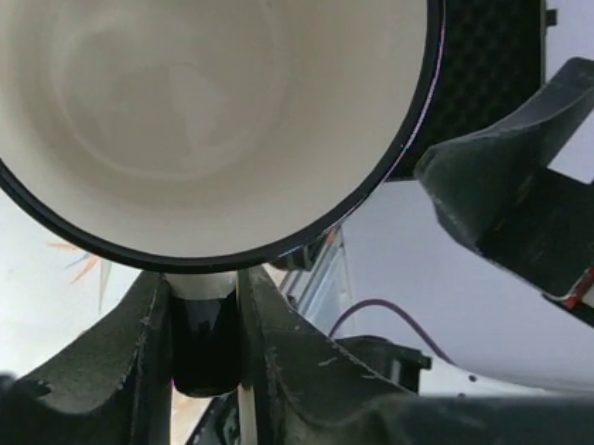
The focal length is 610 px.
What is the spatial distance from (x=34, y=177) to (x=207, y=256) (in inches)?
1.42

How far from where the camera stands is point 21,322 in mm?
306

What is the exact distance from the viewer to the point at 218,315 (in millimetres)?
129

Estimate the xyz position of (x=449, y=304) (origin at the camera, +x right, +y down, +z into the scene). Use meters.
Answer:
(0.207, 0.113, 0.899)

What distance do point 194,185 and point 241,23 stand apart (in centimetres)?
4.0

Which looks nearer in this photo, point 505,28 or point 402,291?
point 505,28

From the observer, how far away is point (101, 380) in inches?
2.92

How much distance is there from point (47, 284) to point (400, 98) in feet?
0.867

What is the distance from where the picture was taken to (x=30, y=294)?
31.2 cm

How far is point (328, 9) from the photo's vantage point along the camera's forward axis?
134mm

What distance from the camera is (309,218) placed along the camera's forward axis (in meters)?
0.123

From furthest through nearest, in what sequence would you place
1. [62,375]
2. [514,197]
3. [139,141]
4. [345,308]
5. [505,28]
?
[345,308]
[505,28]
[514,197]
[139,141]
[62,375]

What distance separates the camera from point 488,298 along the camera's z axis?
2.871ft

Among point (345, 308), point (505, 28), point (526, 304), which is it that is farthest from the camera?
point (345, 308)

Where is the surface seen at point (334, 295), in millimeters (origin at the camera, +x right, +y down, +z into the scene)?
(47, 100, 867)

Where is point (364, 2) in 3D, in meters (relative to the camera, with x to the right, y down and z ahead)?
(0.013, -0.046, 0.127)

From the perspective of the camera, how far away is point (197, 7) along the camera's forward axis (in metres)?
0.139

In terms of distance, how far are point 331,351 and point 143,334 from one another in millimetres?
29

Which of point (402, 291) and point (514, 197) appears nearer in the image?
point (514, 197)

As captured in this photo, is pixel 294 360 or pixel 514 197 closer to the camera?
pixel 294 360

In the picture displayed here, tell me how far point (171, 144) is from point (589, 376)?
863mm

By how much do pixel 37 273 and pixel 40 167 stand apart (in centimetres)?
22.7

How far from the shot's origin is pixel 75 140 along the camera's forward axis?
0.133 meters
